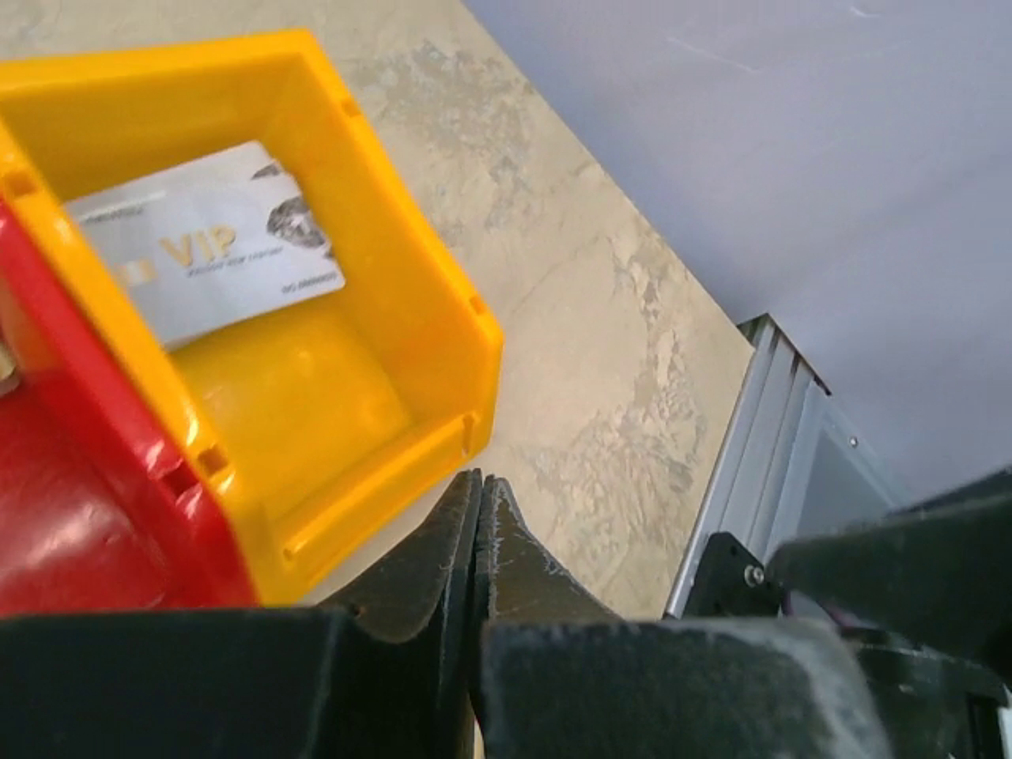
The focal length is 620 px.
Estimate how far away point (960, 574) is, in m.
0.174
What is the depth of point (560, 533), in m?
0.336
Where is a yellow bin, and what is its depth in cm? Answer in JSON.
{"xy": [317, 366], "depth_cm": 27.6}
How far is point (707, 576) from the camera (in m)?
0.381
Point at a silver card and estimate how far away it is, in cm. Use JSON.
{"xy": [206, 237], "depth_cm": 23.2}
